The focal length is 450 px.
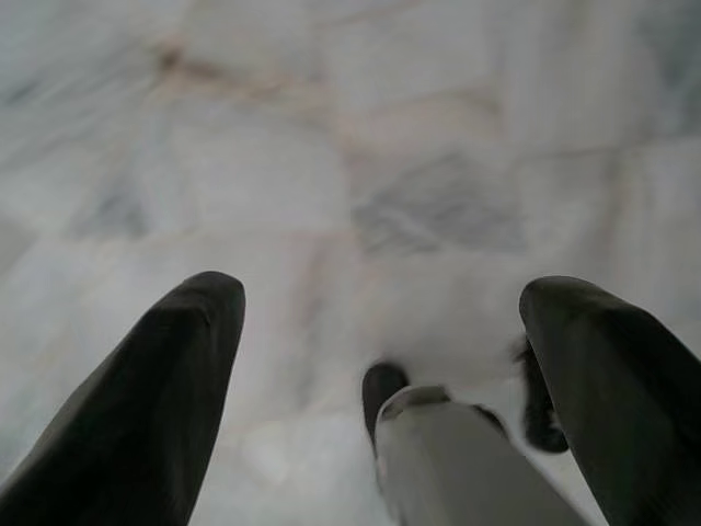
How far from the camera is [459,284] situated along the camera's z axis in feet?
1.945

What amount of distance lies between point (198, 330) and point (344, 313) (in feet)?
1.707

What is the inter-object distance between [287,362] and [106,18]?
694mm

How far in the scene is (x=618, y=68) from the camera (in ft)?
2.685

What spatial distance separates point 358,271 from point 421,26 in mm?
436

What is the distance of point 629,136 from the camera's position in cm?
79.9

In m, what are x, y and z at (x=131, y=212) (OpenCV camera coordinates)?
(-0.309, -0.066, 0.606)

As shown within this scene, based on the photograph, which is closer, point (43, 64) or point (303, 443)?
point (303, 443)

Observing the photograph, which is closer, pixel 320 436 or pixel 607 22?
pixel 320 436

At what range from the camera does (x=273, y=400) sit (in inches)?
22.96

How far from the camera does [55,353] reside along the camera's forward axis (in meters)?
0.600

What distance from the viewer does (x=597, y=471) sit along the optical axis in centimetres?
7.5

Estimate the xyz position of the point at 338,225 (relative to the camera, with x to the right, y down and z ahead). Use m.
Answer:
(-0.023, -0.046, 0.592)

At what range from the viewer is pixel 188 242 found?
1.940ft

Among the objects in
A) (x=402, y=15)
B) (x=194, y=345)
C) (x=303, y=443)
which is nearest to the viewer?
(x=194, y=345)

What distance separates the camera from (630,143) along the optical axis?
79.6 centimetres

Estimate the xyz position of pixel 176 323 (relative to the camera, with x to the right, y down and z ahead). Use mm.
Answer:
(-28, 10, 69)

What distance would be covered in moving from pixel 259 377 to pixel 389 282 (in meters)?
0.214

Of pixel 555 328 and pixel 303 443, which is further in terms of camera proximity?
pixel 303 443

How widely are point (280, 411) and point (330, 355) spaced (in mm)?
98

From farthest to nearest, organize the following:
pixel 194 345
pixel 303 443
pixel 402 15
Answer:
pixel 402 15 > pixel 303 443 > pixel 194 345

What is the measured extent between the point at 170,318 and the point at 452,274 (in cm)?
54.6

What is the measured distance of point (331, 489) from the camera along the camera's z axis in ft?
1.918
